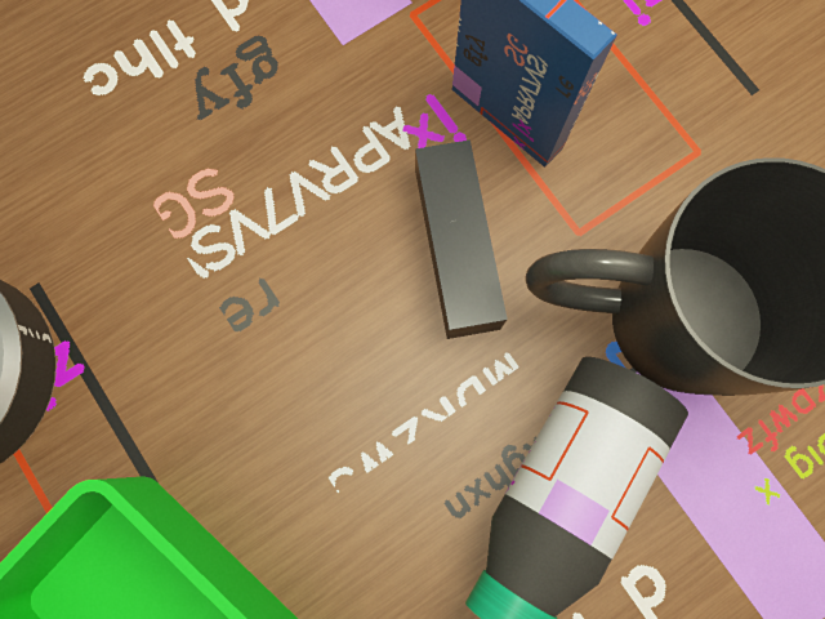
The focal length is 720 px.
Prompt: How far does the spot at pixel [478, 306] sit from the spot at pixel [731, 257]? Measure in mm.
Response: 108mm

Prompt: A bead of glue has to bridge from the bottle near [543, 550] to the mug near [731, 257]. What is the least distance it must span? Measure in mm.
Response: 6mm

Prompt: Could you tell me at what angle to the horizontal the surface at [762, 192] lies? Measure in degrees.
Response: 88 degrees

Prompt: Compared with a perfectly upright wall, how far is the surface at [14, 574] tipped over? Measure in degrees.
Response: 1 degree

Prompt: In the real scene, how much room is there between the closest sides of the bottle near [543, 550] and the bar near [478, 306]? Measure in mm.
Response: 32mm

